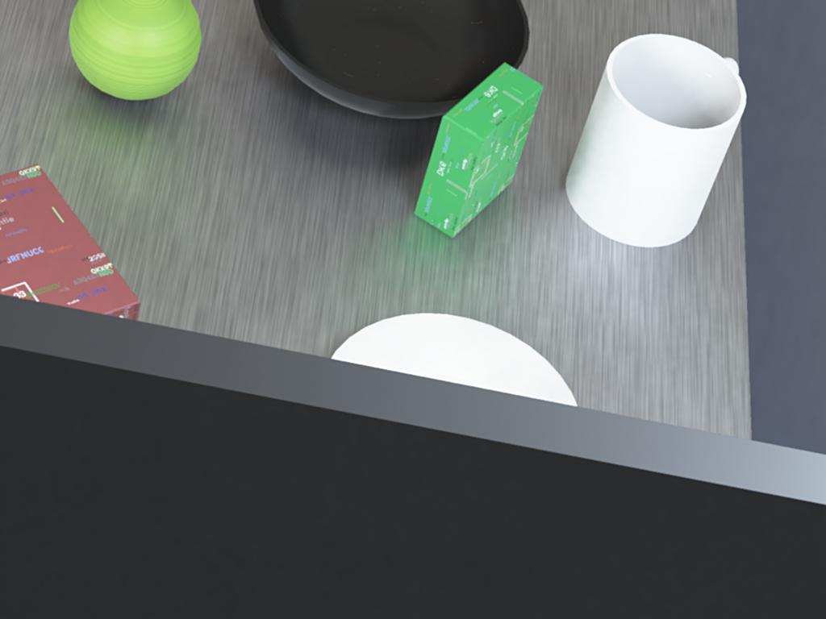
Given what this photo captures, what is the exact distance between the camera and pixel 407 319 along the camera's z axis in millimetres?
1370

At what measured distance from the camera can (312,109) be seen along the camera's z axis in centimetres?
150.4

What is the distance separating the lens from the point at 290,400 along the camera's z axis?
705 mm

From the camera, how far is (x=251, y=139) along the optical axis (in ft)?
4.83

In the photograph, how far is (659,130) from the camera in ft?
4.63

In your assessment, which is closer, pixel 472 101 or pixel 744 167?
pixel 472 101

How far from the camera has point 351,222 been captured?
1.44 meters

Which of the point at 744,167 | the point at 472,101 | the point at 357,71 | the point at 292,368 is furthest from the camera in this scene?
the point at 744,167

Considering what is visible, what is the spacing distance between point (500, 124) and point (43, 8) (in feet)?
1.04

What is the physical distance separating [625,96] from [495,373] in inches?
9.04

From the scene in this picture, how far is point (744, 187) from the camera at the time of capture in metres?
2.65

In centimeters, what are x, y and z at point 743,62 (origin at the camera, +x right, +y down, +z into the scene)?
(38.5, -28.8, 278.3)

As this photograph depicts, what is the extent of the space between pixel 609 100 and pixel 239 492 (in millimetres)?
735

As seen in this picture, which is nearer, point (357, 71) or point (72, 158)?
point (72, 158)

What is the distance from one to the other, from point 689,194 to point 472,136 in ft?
0.49

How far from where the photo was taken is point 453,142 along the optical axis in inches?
55.33

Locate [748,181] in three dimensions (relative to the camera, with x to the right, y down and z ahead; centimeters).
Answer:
(37.1, -14.1, 264.0)
